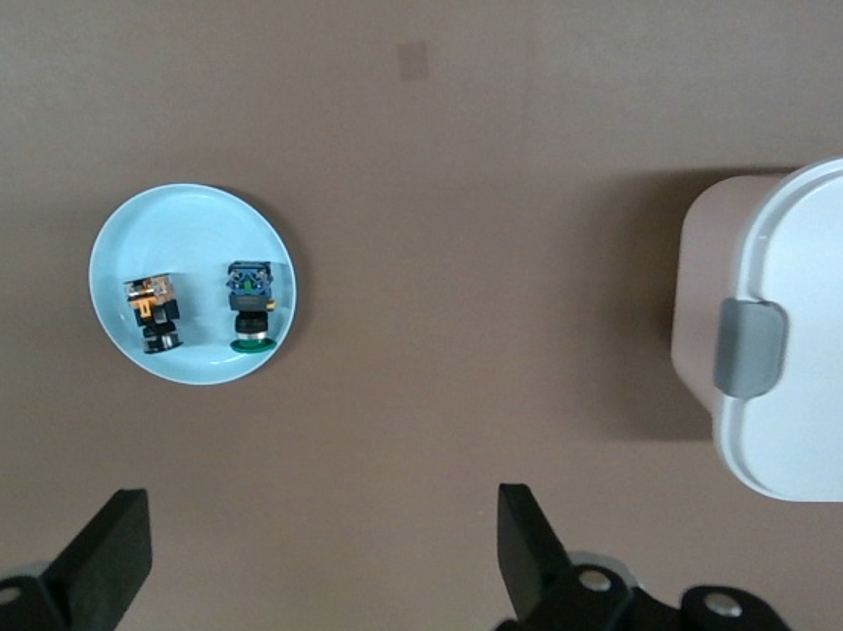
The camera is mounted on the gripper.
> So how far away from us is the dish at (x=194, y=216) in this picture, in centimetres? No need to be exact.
Around 52 cm.
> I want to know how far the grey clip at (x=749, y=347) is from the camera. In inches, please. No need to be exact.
Around 15 in.
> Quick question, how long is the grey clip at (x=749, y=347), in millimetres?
Around 67 mm.
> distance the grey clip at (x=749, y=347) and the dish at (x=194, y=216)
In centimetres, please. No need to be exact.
Around 43 cm.
